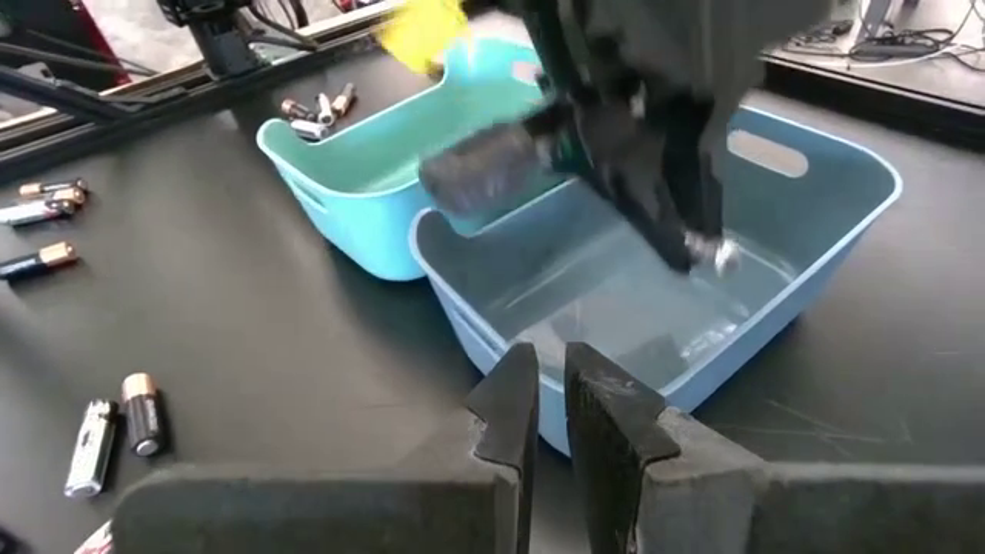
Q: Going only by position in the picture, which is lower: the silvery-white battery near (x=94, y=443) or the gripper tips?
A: the silvery-white battery near (x=94, y=443)
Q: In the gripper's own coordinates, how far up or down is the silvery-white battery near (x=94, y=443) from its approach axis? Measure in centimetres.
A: down 10.7
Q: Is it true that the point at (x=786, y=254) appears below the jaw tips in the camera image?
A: no
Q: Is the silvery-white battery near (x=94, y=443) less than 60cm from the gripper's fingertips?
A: yes
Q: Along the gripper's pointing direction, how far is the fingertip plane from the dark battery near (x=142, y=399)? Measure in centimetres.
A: 12.4
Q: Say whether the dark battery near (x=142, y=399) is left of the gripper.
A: yes
